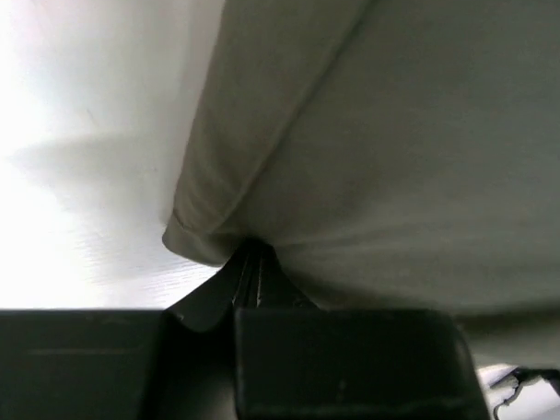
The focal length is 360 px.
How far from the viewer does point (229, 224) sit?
0.127 metres

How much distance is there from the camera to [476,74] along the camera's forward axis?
93 mm

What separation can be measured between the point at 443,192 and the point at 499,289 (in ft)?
0.164

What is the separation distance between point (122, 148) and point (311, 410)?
0.096 meters

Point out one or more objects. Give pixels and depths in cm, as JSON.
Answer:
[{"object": "shorts", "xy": [396, 152], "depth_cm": 10.9}]

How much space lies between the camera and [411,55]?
0.090 m

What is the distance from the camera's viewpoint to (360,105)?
0.100 m

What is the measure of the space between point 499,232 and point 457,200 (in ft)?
0.074

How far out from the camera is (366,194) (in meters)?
0.118

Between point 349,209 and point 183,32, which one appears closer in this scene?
point 183,32

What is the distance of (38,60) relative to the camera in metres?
0.083

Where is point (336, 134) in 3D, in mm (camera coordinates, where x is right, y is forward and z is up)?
(16, 105, 22)

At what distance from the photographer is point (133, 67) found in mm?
89

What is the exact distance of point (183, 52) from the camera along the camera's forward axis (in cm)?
9.0

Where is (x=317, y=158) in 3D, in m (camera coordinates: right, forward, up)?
(0.011, 0.111, 0.016)

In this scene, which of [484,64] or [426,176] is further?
[426,176]

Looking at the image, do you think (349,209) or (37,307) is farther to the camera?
(37,307)

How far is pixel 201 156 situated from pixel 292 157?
2.8 centimetres
